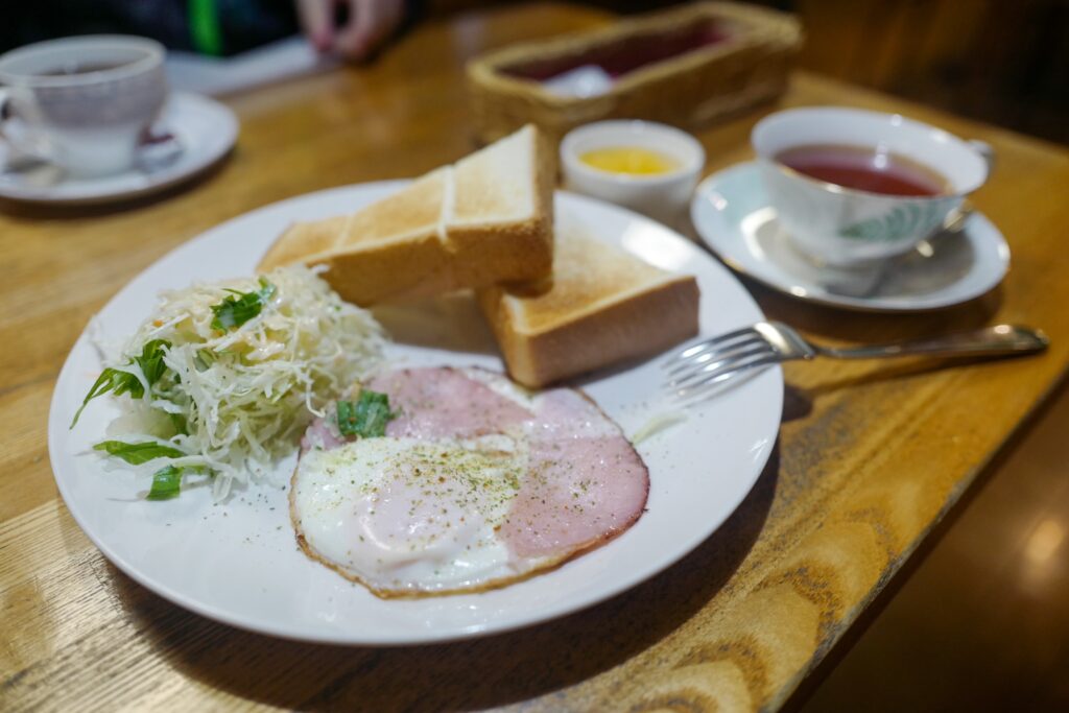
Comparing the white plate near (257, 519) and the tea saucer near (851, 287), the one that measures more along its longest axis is the white plate.
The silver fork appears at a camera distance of thirty-five centimetres.
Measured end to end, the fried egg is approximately twelve centimetres.
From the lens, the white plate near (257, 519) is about thirty centimetres away.
